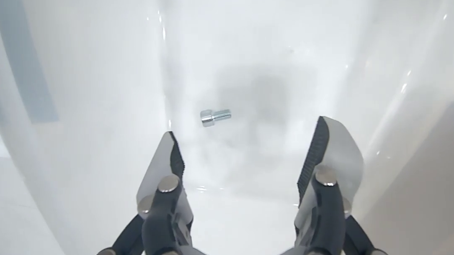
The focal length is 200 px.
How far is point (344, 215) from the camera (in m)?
0.071
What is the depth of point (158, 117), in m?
0.161
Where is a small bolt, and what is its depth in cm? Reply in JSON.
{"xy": [216, 116], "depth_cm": 15.9}
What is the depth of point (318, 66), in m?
0.137
